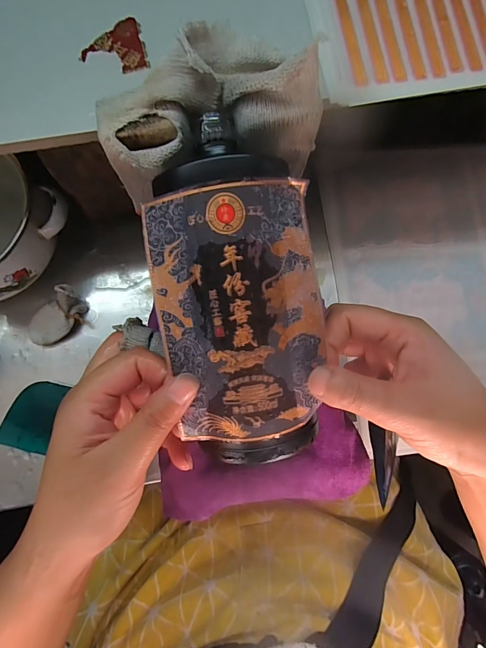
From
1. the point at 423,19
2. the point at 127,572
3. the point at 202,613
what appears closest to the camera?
the point at 423,19

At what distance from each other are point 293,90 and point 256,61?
0.030 metres

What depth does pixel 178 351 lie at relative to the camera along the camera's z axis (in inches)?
7.69

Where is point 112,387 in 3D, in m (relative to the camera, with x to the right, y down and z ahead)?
(-0.073, 0.035, 0.192)

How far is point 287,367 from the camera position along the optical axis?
19.3cm

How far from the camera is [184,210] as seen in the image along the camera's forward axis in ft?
0.578

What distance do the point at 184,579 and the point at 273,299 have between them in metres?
0.286

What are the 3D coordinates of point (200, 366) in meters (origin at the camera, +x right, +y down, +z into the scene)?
(-0.024, 0.024, 0.193)

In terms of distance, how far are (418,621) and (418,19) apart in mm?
487

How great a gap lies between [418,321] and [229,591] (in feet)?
0.871

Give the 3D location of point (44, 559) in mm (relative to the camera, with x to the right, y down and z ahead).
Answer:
(-102, 121, 176)

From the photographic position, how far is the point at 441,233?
33.3 centimetres

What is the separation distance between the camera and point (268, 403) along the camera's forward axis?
190mm

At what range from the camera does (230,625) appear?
26.7cm

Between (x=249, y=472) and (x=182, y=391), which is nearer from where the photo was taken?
(x=182, y=391)

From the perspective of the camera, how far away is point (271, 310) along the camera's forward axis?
0.184m

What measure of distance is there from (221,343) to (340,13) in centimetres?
22.5

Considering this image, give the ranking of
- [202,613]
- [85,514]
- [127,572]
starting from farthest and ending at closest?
[127,572]
[202,613]
[85,514]

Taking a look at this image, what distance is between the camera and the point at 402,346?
0.195 metres

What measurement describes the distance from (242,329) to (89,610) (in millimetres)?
334

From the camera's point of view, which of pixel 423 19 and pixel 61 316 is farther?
pixel 61 316

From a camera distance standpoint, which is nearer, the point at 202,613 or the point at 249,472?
the point at 249,472

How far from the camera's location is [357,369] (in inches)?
10.00
